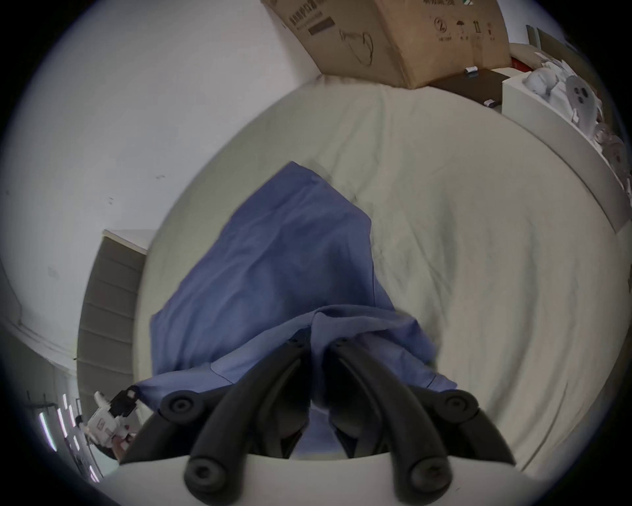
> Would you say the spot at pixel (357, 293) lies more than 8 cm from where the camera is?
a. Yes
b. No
a. Yes
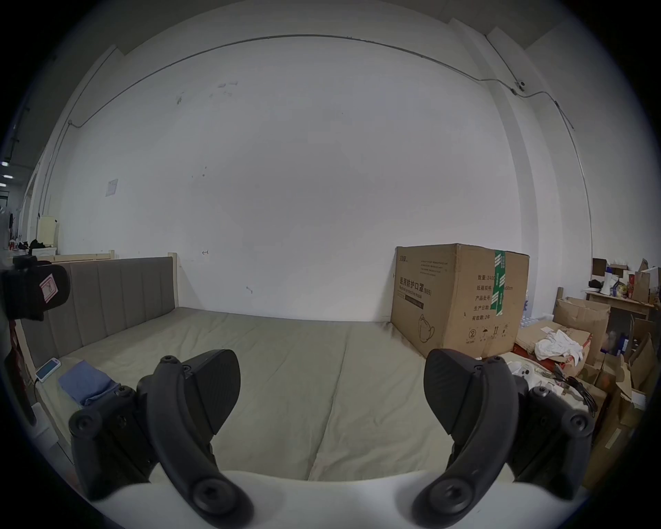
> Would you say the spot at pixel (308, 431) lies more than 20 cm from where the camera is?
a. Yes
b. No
a. Yes
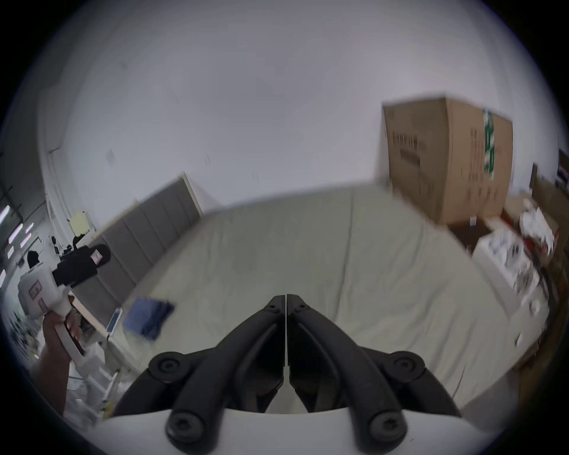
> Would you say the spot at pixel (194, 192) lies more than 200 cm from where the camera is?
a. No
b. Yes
a. No
